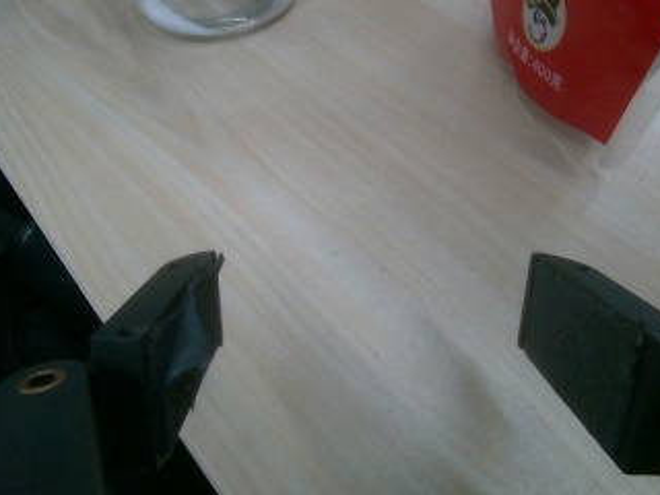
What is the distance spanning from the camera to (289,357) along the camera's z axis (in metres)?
0.126

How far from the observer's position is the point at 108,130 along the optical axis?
176mm

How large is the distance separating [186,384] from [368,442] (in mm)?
57

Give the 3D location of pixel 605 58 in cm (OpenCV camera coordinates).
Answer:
(7.8, -5.4, 12.7)

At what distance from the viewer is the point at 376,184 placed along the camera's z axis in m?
0.158

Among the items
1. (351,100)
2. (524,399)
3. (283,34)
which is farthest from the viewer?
(283,34)

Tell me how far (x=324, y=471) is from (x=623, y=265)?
0.355 feet

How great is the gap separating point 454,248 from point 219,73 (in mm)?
125

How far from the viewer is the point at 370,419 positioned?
11.7cm

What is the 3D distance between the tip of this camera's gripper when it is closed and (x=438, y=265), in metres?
0.037

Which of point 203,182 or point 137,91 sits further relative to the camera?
point 137,91

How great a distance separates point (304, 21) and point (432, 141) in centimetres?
9.3

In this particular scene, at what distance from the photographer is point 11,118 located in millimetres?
182

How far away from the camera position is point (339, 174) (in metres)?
0.161

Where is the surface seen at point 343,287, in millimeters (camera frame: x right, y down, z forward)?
(4, 12, 137)

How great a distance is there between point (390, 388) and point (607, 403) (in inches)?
2.31

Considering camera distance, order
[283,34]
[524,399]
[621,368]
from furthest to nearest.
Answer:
[283,34], [524,399], [621,368]

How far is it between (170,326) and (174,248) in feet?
0.266

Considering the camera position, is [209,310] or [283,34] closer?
[209,310]

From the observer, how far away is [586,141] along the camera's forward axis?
16.5 cm

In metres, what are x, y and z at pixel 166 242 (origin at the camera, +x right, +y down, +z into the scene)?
(-0.054, -0.002, 0.148)

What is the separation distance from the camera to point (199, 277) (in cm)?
8.4

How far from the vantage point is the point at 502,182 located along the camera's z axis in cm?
15.6

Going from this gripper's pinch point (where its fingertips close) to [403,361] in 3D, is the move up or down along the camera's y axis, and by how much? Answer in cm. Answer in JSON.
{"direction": "down", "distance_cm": 2.5}

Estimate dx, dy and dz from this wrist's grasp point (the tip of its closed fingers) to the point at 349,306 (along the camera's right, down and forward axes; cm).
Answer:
(-0.3, 1.1, 2.1)

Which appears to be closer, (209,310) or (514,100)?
(209,310)

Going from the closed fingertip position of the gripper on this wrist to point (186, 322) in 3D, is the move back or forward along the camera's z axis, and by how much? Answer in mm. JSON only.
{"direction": "back", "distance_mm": 35}
